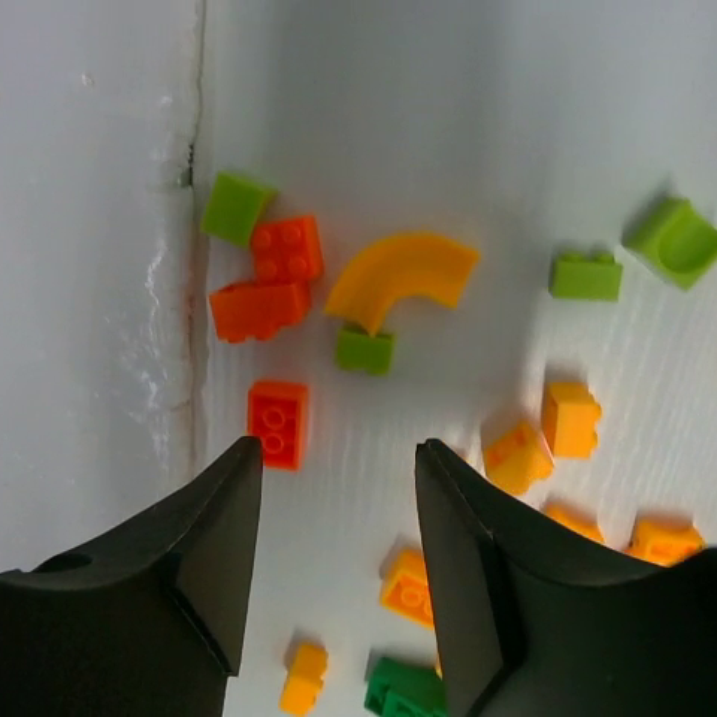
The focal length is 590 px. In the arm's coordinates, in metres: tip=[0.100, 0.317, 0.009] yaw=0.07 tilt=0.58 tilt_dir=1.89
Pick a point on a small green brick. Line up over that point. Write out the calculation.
Small green brick: at (239, 200)
Spot straight below the gripper: (352, 412)
Gap right in the image: about -0.028 m
Gap up in the image: about 0.061 m
Image right, in the arm's axes = (cos(yaw), sin(yaw)) = (cos(0.07), sin(0.07)) = (0.998, 0.070)
Image up, in the arm's axes = (-sin(yaw), cos(yaw)) = (-0.070, 0.998)
Move = gap right * image right + gap up * image up = -0.028 * (0.998, 0.070) + 0.061 * (-0.070, 0.998) = (-0.032, 0.059) m
Target = tip + move = (0.100, 0.317) + (-0.032, 0.059) = (0.068, 0.376) m
Distance to move = sqrt((-0.032)^2 + 0.059^2) = 0.067 m
Already lined up (within 0.02 m)? 0.067 >= 0.02, so no
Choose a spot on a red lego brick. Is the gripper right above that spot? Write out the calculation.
Red lego brick: at (275, 402)
Spot straight below the gripper: (352, 412)
Gap right in the image: about -0.022 m
Gap up in the image: about 0.005 m
Image right, in the arm's axes = (cos(yaw), sin(yaw)) = (cos(0.07), sin(0.07)) = (0.998, 0.070)
Image up, in the arm's axes = (-sin(yaw), cos(yaw)) = (-0.070, 0.998)
Move = gap right * image right + gap up * image up = -0.022 * (0.998, 0.070) + 0.005 * (-0.070, 0.998) = (-0.022, 0.003) m
Target = tip + move = (0.100, 0.317) + (-0.022, 0.003) = (0.078, 0.320) m
Distance to move = sqrt((-0.022)^2 + 0.003^2) = 0.022 m
Lined up (within 0.02 m)? 0.022 >= 0.02, so no
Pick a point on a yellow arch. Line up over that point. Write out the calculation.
Yellow arch: at (418, 262)
Spot straight below the gripper: (352, 412)
Gap right in the image: about 0.018 m
Gap up in the image: about 0.045 m
Image right, in the arm's axes = (cos(yaw), sin(yaw)) = (cos(0.07), sin(0.07)) = (0.998, 0.070)
Image up, in the arm's axes = (-sin(yaw), cos(yaw)) = (-0.070, 0.998)
Move = gap right * image right + gap up * image up = 0.018 * (0.998, 0.070) + 0.045 * (-0.070, 0.998) = (0.015, 0.046) m
Target = tip + move = (0.100, 0.317) + (0.015, 0.046) = (0.115, 0.363) m
Distance to move = sqrt(0.015^2 + 0.046^2) = 0.048 m
Already lined up (within 0.02 m)? 0.048 >= 0.02, so no
